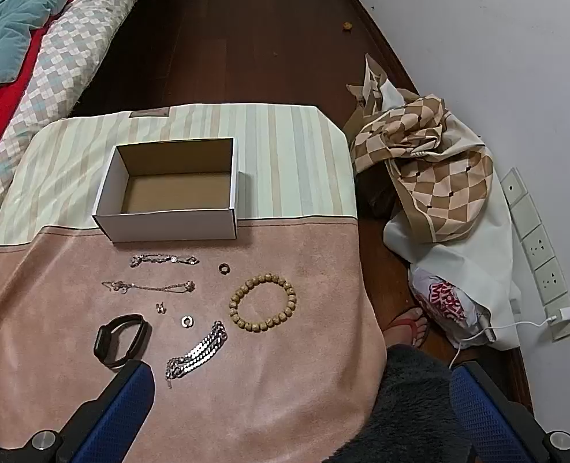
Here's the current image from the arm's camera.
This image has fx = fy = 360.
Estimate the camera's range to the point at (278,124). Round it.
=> approximately 58 cm
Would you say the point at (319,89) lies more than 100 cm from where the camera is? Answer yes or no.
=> yes
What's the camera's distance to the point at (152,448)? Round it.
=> approximately 33 cm
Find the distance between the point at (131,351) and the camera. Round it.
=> approximately 38 cm
